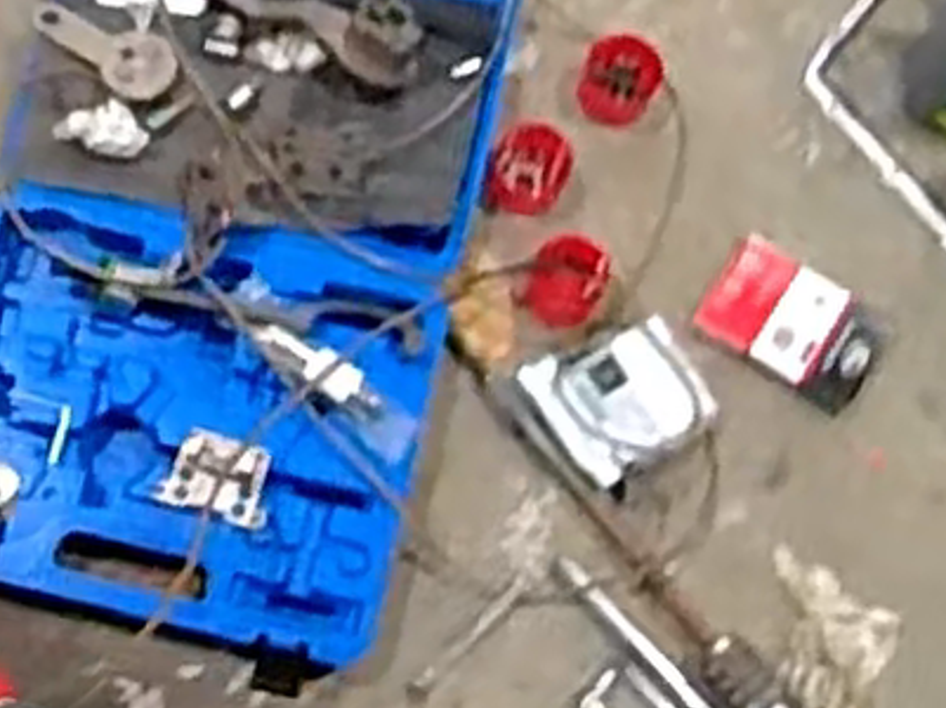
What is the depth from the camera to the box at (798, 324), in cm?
131.3
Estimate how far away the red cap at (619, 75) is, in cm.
136.3
